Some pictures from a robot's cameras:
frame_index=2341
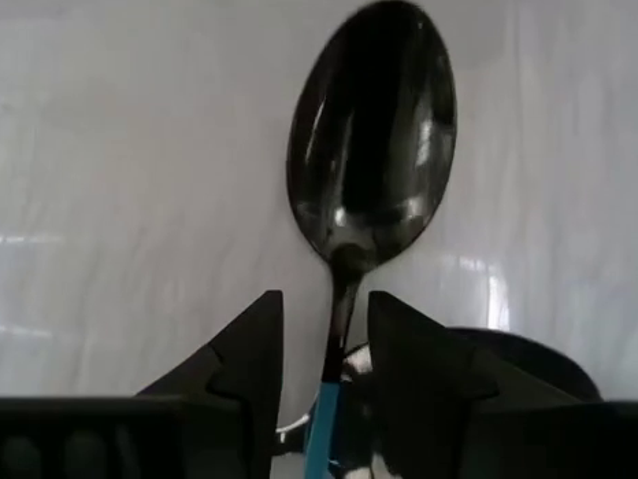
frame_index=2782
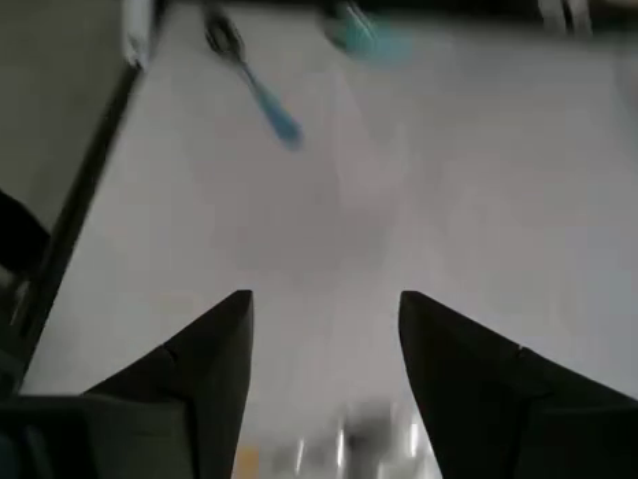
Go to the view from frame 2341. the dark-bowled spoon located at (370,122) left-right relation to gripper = Right
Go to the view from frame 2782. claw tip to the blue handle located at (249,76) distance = 0.353 m
